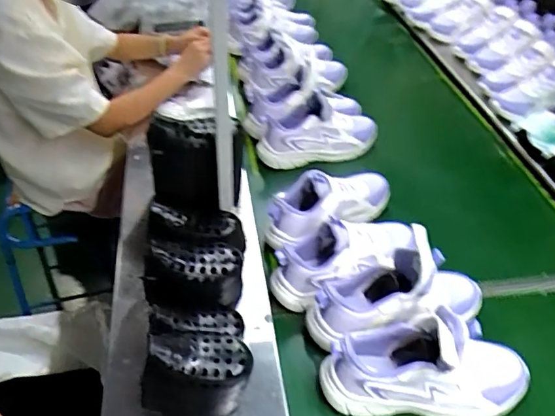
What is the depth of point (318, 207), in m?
0.810
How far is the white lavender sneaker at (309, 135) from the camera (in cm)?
102.4
